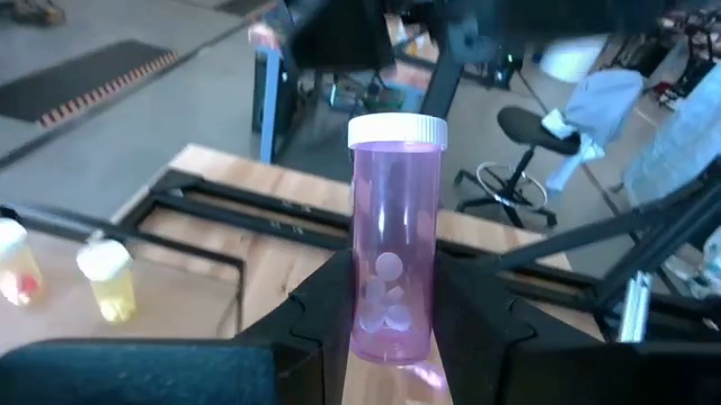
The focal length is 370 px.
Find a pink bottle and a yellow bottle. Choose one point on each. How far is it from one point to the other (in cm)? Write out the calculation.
Pink bottle: pixel (397, 141), depth ≈ 9.4 cm
Yellow bottle: pixel (104, 257), depth ≈ 24.0 cm
Offset in the image plane ≈ 18.7 cm
Depth offset = 24.0 − 9.4 = 14.6 cm
Distance = √(offset in the image plane² + depth offset²) = √(18.7² + 14.6²) = 23.7 cm
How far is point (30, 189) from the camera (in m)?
1.594
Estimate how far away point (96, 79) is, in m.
2.427
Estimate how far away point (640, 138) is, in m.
3.773
